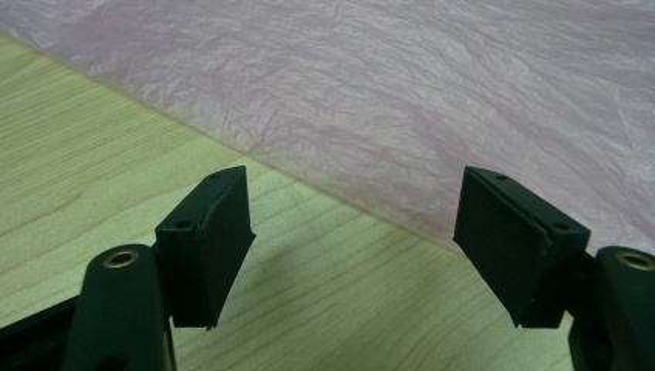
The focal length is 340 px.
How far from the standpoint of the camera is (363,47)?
167 mm

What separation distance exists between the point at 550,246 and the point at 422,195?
0.061 m

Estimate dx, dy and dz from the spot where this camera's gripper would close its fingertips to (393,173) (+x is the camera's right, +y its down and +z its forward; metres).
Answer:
(0.016, -0.012, 0.019)

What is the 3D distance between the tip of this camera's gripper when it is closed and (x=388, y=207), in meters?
0.018

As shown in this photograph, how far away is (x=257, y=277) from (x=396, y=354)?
50mm

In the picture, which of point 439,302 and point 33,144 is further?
point 33,144

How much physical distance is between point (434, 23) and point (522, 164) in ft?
0.295

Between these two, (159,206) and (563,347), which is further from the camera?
(159,206)

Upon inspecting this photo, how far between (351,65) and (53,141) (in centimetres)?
13.5

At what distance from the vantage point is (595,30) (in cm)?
17.2

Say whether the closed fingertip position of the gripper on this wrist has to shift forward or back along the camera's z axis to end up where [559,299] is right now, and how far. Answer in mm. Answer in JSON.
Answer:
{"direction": "back", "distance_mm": 41}

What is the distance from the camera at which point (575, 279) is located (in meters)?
0.069

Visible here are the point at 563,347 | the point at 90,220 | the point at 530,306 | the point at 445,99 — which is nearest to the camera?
the point at 530,306

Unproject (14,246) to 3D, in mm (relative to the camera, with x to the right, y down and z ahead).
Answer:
(-111, 22, 118)

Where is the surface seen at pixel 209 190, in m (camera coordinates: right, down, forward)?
(-0.027, 0.001, 0.077)

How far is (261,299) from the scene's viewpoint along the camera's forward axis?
11.0 centimetres

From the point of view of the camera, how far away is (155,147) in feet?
0.455

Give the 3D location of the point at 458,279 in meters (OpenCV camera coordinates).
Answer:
(0.044, 0.031, 0.112)

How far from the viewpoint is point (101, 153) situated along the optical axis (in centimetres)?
13.7

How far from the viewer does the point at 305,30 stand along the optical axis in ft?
0.570

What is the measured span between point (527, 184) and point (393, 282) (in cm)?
6.7

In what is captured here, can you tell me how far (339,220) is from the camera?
0.403ft

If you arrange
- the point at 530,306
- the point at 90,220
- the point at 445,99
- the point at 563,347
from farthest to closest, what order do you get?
1. the point at 445,99
2. the point at 90,220
3. the point at 563,347
4. the point at 530,306

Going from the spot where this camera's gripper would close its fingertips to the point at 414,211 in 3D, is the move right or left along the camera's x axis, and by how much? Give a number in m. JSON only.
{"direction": "right", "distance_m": 0.023}

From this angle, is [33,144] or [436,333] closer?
[436,333]

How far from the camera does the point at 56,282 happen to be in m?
0.112

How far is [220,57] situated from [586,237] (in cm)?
16.1
